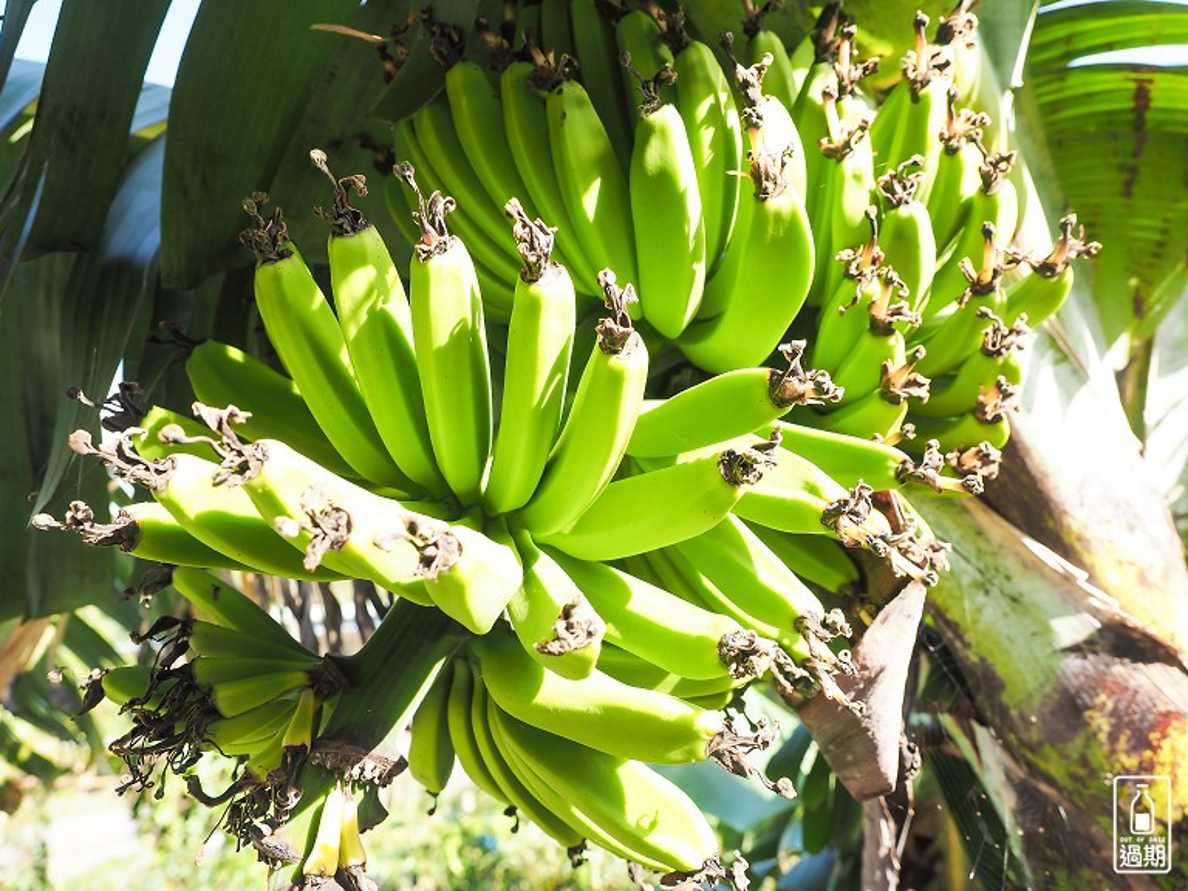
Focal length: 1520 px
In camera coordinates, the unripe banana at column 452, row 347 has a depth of 72.5 cm.
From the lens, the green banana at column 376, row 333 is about 74.6 cm away.
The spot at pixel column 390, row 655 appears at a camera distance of 79.7 cm.
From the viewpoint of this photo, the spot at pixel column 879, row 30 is 98.2 cm away.
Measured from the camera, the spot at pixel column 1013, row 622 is 93.2 cm away.
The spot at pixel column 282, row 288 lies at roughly 75.4 cm from the camera.
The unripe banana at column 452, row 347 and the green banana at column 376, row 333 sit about 4.5 cm from each other.
